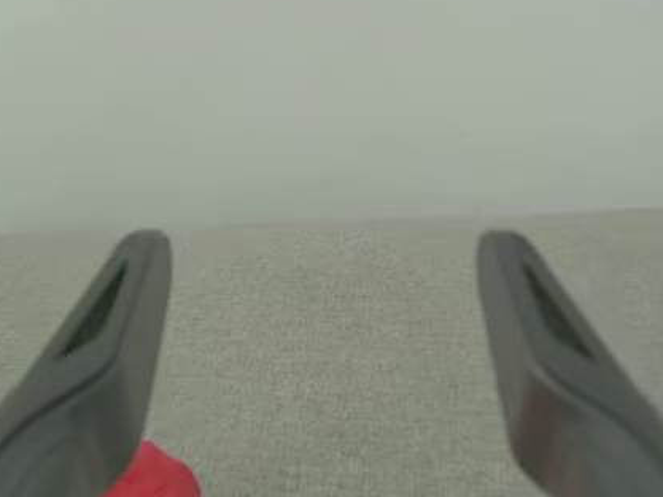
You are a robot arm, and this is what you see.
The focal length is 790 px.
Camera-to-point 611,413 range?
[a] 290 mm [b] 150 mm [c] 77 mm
[c]
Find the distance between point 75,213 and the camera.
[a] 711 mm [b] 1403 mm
[a]
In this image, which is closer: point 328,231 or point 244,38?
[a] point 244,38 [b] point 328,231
[b]
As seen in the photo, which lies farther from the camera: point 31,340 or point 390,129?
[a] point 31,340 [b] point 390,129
[b]
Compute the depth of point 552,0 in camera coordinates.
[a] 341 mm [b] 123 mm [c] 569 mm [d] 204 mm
[c]
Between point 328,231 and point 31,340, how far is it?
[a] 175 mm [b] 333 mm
[a]
